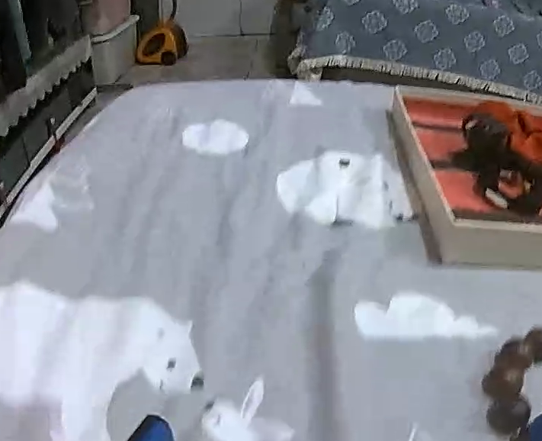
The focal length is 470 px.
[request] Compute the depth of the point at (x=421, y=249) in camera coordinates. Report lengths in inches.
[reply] 11.9 inches
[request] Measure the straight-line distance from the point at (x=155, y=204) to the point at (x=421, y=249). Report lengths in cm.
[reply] 19.3 centimeters
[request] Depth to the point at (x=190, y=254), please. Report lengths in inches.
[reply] 11.7 inches
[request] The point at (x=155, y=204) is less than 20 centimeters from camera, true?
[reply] No
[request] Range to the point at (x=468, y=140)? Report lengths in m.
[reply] 0.382 meters
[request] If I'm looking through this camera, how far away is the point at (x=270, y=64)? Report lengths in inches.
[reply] 114.9 inches
